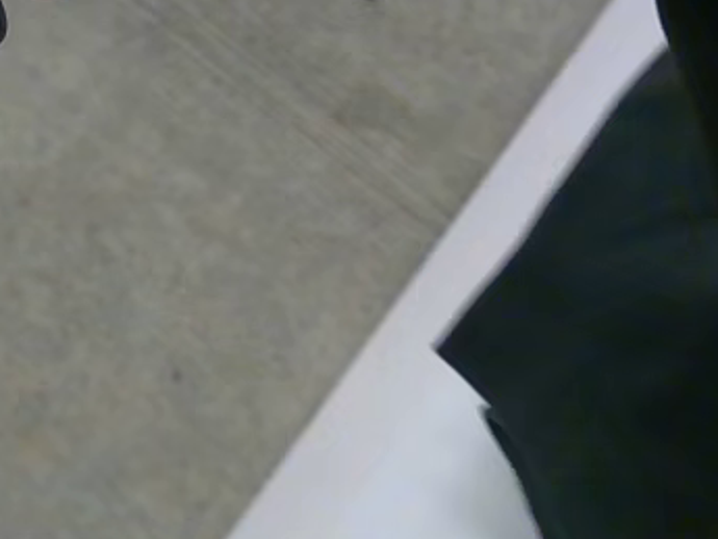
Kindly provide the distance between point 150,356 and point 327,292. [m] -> They're about 0.137 m apart.
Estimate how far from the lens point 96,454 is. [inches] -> Close to 22.7 in.
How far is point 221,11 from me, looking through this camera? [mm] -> 580 mm or so.
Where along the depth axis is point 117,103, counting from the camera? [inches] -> Point 117,103 sits about 22.3 in away.
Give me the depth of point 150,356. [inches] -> Around 22.9 in.
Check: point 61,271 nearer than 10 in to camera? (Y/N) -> N
